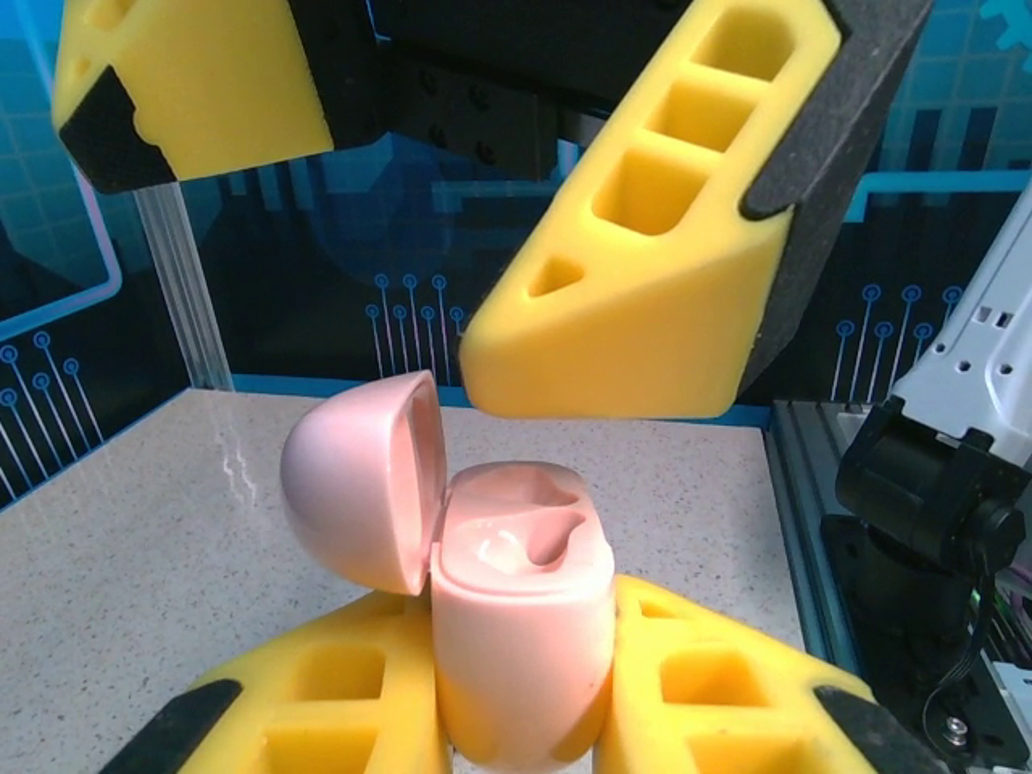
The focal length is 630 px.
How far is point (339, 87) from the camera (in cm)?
15.6
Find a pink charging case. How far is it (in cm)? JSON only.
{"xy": [510, 547], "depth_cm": 6.9}
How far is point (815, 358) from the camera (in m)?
0.673
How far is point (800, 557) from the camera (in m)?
0.478
